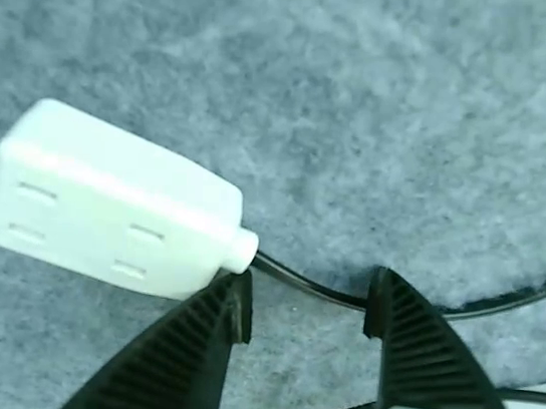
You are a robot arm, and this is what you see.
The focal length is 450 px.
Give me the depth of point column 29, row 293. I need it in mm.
Somewhere near 132mm.

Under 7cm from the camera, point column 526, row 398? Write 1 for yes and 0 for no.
0

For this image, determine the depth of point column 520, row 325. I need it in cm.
It's roughly 13.1cm from the lens.

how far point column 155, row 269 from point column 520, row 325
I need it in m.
My estimate is 0.105m.

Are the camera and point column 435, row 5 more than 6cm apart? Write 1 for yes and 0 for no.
1

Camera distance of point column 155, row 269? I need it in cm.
The depth is 10.3cm.

